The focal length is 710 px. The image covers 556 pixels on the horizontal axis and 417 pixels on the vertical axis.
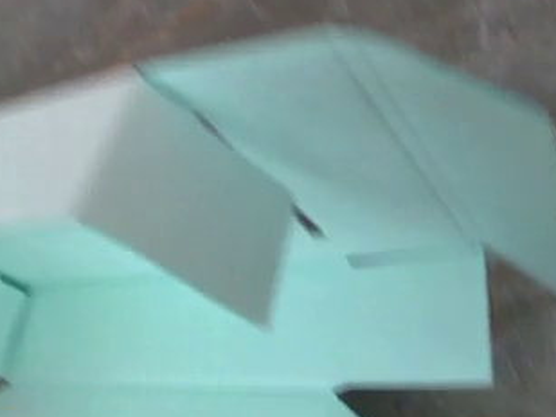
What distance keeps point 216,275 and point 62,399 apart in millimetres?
142

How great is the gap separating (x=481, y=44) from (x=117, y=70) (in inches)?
6.79

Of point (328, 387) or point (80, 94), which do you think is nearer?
point (80, 94)

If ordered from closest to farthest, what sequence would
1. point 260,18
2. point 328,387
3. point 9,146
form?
1. point 9,146
2. point 328,387
3. point 260,18

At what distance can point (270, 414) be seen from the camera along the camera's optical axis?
216 millimetres

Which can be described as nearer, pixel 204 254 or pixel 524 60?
pixel 204 254

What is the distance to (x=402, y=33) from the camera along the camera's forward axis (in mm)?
273

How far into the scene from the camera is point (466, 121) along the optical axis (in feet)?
0.455

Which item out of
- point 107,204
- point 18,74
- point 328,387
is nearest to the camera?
point 107,204

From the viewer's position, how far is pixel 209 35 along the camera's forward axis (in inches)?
12.51

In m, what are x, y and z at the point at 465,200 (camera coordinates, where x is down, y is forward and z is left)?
(-0.002, 0.169, -0.044)

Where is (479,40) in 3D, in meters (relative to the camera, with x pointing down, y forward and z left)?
(-0.061, 0.258, -0.073)

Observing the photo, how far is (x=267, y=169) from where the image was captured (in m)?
0.168

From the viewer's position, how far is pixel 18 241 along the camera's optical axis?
0.238 metres

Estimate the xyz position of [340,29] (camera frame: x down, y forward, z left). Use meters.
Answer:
(-0.073, 0.286, -0.025)

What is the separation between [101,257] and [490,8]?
167 mm

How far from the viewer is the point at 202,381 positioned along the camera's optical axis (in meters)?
0.232

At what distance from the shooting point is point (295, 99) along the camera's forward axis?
0.465ft

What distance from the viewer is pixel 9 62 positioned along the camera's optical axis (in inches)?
14.93

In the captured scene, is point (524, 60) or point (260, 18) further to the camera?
point (260, 18)

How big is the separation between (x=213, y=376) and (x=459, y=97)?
0.446ft

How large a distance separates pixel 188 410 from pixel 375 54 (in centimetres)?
14.7

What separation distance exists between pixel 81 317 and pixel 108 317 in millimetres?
13
